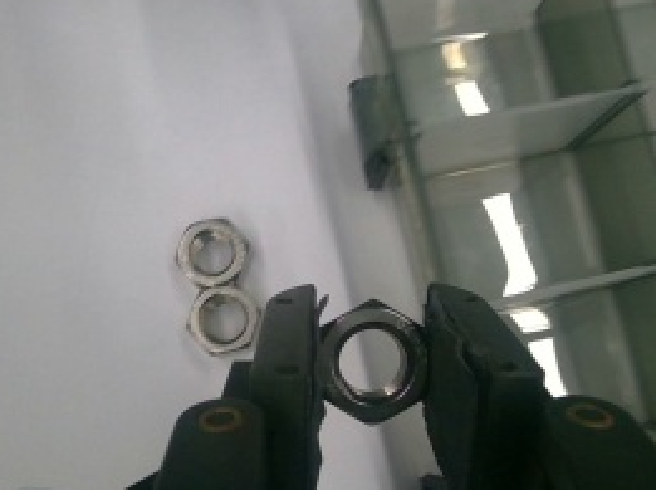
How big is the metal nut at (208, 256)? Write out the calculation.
Actual size ≈ 2.1 cm
Edges: (187, 278), (235, 230)
Size in pixels = sqrt((235 - 187)^2 + (278 - 230)^2) = 68 px
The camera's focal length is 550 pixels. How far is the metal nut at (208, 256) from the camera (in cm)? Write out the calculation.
Distance from the camera = focal length * actual size / size in pixels = 550 * 2.1 / 68 = 17.0 cm
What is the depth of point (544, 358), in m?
0.179
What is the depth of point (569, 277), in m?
0.182
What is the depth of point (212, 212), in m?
0.184
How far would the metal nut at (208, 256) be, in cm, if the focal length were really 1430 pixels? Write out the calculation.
Distance from the camera = focal length * actual size / size in pixels = 1430 * 2.1 / 68 = 44.2 cm
